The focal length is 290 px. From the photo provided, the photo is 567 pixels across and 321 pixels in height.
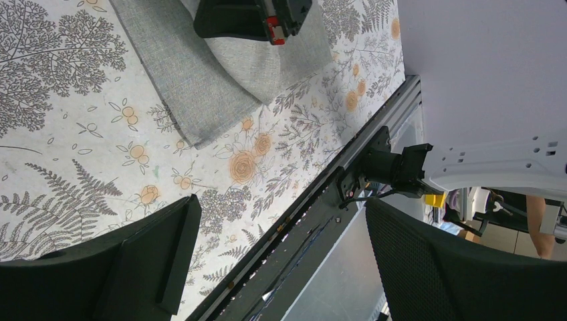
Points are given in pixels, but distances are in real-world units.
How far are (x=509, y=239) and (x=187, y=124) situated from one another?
4152 mm

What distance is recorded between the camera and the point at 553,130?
0.629 meters

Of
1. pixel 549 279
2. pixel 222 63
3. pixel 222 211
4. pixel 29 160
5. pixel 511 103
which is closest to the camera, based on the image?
pixel 549 279

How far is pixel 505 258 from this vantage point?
6.6 cm

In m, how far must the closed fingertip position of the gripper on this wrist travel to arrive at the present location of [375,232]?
0.049

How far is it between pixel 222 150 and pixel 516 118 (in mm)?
696

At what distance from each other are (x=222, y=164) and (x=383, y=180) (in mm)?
335

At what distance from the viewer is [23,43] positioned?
19.9 centimetres

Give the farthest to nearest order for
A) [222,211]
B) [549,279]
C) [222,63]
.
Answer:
1. [222,211]
2. [222,63]
3. [549,279]

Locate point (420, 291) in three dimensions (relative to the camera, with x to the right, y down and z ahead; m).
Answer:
(0.042, 0.040, 0.089)

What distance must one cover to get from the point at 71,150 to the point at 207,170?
12.9 cm

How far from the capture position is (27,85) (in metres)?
0.204

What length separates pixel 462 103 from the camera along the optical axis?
0.711 meters

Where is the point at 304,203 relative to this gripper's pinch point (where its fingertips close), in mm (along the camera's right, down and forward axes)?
(34, 47, 321)

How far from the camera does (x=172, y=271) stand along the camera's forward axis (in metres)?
0.114

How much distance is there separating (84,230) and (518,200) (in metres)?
1.442

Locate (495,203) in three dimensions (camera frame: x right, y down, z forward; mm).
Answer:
(1001, 191, 1355)

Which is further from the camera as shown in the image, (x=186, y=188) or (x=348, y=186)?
(x=348, y=186)

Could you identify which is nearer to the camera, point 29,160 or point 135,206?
point 29,160

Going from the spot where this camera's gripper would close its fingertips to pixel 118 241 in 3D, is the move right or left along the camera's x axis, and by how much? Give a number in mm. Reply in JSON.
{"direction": "left", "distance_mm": 47}

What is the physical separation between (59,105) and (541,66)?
792 millimetres

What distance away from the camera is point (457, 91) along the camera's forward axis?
0.701 metres

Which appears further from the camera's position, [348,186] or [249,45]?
[348,186]

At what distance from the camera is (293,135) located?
0.418 meters

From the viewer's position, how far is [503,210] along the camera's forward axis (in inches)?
49.36

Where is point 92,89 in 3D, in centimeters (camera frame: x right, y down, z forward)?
(-15.7, -6.0, 23.3)

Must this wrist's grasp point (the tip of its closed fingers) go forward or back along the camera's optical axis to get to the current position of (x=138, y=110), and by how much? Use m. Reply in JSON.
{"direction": "forward", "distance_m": 0.111}
